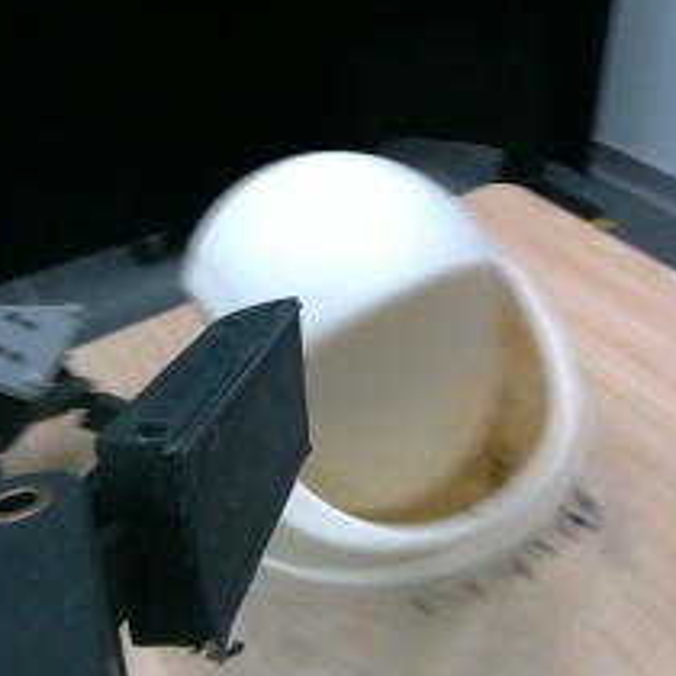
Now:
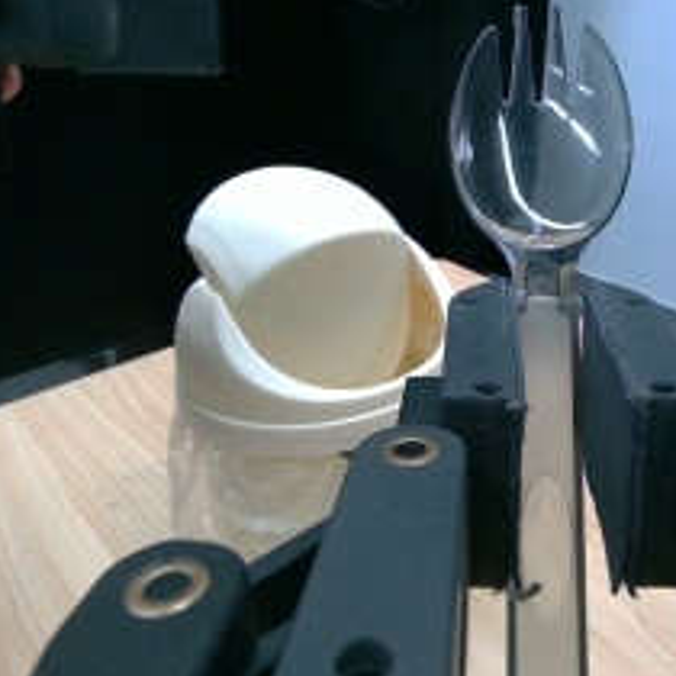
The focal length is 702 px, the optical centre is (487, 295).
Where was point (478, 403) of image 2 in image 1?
on the gripper
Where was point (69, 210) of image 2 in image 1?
[100, 90]
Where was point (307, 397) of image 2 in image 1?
[365, 540]
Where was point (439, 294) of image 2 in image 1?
[546, 348]
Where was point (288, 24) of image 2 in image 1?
out of view
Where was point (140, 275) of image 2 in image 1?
[179, 160]
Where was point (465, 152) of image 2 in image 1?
moved
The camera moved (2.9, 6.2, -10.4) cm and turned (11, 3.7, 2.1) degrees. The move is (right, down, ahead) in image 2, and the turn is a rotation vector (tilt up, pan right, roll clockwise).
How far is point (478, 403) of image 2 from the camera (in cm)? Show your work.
Match in image 1: it moves with the camera, so can't triangulate
Estimated depth ~ 7.3 cm
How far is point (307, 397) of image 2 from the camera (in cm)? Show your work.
Match in image 1: (365, 540)
Lens distortion: small
Without the rotation = (365, 540) rotated by (-11, -3.7, -2.1) degrees = (316, 715)
Shift in y = 715 - 397 = 318 px
Pixels from centre = 715 - 295 = 420 px
Depth = (focal length * move down - pixels from centre * move ahead) / shift = (702 * 6.2 - 420 * (-10.4)) / 318 = (4352.4 - (-4368)) / 318 = 8720.4 / 318 = 27.4 cm
